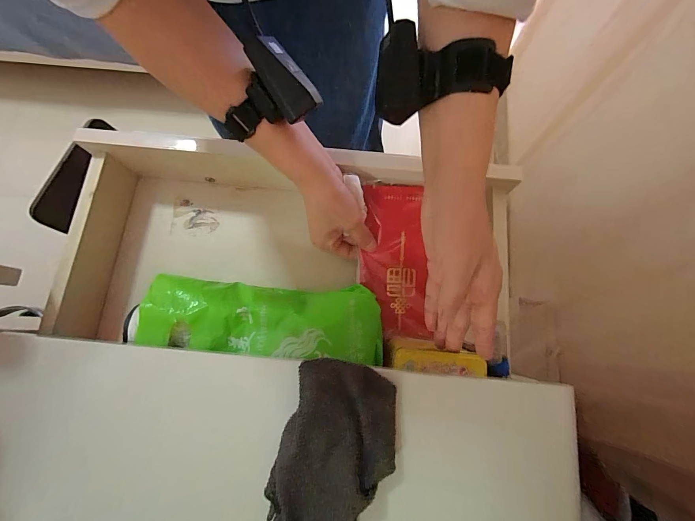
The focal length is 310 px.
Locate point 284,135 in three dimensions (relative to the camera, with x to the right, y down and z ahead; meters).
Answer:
(-0.060, -0.119, 0.298)

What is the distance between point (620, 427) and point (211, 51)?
685mm

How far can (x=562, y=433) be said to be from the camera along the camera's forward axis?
27.3 centimetres

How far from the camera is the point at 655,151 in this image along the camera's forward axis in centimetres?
44.8

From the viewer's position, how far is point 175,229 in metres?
0.422

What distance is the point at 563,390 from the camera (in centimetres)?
27.8

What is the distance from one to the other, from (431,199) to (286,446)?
22.6 centimetres

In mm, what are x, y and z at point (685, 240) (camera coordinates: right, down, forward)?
(441, -27, 410)

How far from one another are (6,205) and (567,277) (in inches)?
76.95

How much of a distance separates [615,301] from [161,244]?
2.207 ft

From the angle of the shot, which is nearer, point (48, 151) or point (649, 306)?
point (649, 306)

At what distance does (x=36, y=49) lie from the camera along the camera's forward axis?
913 millimetres

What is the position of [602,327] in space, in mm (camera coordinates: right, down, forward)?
(406, 106, 500)

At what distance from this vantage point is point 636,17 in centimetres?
47.2

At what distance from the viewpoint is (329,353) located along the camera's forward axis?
31.7 cm

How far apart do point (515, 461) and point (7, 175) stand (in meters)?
1.966

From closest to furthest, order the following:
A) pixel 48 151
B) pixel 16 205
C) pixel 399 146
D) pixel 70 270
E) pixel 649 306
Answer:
pixel 70 270, pixel 649 306, pixel 399 146, pixel 16 205, pixel 48 151

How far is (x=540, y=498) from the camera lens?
0.269 m

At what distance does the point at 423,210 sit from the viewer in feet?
0.902

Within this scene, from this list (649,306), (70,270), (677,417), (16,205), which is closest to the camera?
(70,270)

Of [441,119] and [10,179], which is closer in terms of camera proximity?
[441,119]

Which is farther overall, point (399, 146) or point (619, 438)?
point (399, 146)

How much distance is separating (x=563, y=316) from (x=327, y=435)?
1.679ft
